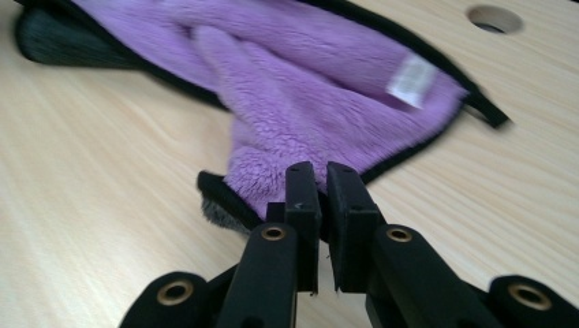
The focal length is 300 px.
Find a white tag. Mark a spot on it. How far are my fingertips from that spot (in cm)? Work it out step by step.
Where the fingertips would meet: pixel (312, 186), depth ≈ 11.2 cm
White tag: pixel (410, 79), depth ≈ 18.4 cm
Ahead = object depth - fingertip depth = 18.4 - 11.2 = 7.2 cm
Right of the fingertips ≈ 6.7 cm
Down from the fingertips ≈ -6.1 cm
Distance = sqrt(ahead^2 + right^2 + down^2) = sqrt(7.2^2 + 6.7^2 + (-6.1)^2) = 11.6 cm
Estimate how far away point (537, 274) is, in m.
0.14
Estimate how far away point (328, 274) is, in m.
0.14
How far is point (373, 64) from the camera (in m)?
0.19
